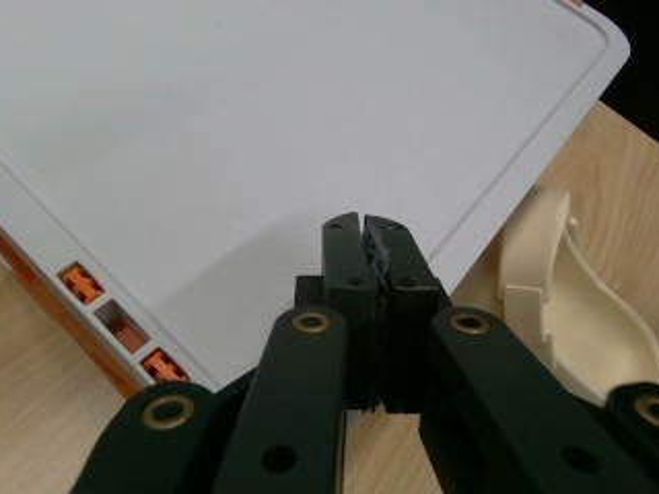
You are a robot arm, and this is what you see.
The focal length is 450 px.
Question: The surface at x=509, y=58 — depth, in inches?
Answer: approximately 6.9 in

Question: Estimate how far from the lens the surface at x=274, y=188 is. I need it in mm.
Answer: approximately 106 mm

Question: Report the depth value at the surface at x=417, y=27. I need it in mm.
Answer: approximately 169 mm

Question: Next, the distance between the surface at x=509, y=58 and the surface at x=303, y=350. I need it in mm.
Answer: approximately 159 mm

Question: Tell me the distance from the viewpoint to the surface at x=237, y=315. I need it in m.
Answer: approximately 0.090 m

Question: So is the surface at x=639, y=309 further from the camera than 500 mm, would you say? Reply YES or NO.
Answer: NO

